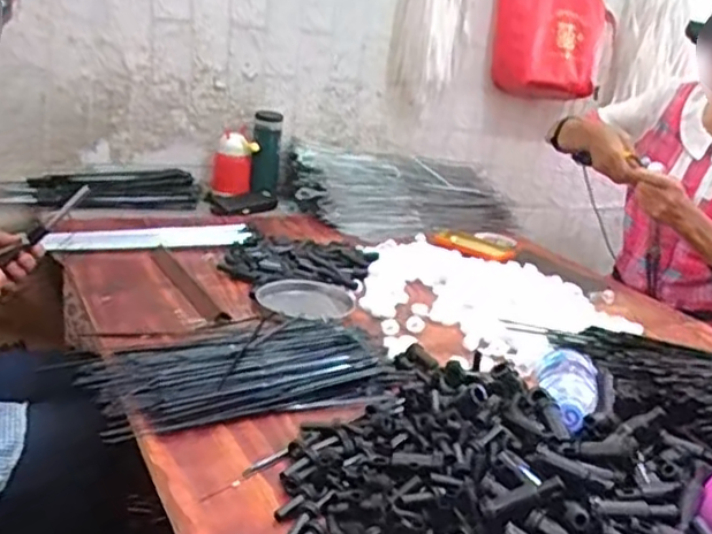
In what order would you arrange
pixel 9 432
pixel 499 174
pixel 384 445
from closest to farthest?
pixel 384 445
pixel 9 432
pixel 499 174

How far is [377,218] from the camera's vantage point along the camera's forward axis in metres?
1.40

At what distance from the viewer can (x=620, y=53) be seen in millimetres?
1797

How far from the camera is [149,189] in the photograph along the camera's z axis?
1.44 metres

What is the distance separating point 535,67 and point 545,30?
7.9cm

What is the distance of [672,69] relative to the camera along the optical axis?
70.72 inches

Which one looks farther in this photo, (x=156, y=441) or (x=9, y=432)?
(x=9, y=432)

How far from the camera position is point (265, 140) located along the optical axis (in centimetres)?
147.0

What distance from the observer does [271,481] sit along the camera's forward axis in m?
0.64

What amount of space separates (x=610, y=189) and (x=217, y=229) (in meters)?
1.16

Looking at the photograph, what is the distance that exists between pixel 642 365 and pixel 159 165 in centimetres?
100.8

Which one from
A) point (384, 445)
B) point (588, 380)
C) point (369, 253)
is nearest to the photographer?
point (384, 445)

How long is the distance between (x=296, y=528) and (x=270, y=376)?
0.742 ft

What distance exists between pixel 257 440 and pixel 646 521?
347 mm

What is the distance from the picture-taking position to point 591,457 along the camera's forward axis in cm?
61.5

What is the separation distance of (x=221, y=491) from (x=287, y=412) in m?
0.14

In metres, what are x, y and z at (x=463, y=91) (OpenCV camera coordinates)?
(0.246, -0.400, 1.658)

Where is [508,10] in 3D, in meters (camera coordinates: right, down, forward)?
(0.329, -0.553, 1.568)

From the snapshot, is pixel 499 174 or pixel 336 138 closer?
pixel 336 138

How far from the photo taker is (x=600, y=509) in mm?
558

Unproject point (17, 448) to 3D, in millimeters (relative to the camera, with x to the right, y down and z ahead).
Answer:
(-402, 216, 864)

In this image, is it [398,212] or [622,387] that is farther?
[398,212]

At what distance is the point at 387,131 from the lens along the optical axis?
160.2cm
